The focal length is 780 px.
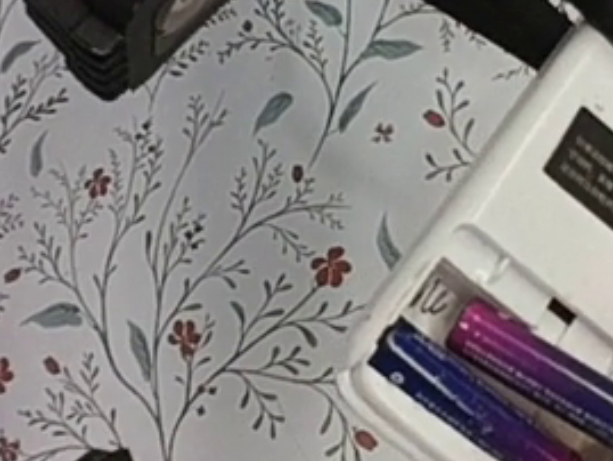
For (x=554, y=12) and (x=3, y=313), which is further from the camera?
(x=3, y=313)

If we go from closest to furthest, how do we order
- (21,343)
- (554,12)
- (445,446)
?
(445,446), (554,12), (21,343)

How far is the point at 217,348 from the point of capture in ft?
1.137

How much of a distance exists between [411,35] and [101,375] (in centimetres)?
22.4

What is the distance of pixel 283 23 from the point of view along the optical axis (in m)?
0.392

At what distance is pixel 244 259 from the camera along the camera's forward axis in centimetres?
35.7

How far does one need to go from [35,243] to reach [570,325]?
0.992 feet

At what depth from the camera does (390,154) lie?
364 mm

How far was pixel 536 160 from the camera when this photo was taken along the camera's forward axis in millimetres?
130

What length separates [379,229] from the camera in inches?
13.94

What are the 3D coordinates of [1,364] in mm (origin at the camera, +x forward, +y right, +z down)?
(355, -148, 66)

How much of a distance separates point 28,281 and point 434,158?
205 millimetres

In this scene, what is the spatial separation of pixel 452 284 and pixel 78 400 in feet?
0.865

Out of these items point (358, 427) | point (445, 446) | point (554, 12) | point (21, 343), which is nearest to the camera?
point (445, 446)

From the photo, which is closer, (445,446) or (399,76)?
(445,446)

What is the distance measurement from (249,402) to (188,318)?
0.047m

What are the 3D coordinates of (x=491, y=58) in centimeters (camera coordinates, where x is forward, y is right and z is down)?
(37.3, 9.2, -8.6)

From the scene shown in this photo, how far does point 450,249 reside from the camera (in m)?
0.125

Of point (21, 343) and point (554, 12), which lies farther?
point (21, 343)

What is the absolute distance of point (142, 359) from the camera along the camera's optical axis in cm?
34.9

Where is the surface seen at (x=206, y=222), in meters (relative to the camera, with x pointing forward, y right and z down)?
(0.365, -0.047, -0.003)

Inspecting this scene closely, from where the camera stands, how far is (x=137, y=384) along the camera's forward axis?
0.346m

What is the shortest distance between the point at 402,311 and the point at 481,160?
3.0 cm
